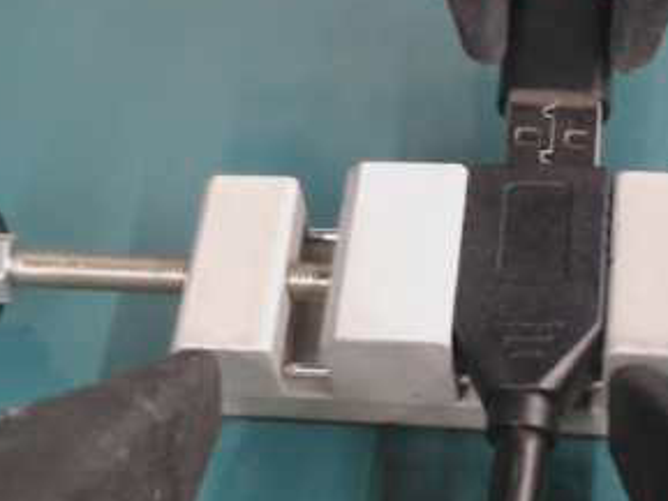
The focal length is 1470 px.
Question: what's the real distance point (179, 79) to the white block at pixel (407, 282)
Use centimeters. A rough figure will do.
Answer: 7 centimeters

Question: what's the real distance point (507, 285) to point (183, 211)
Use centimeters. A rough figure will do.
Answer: 6 centimeters

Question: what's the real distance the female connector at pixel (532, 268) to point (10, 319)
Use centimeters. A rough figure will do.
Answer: 7 centimeters

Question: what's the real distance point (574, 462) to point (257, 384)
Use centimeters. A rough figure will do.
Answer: 4 centimeters

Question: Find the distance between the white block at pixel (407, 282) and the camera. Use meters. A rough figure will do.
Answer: 0.17 meters

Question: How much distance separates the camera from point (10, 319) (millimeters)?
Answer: 198 millimeters

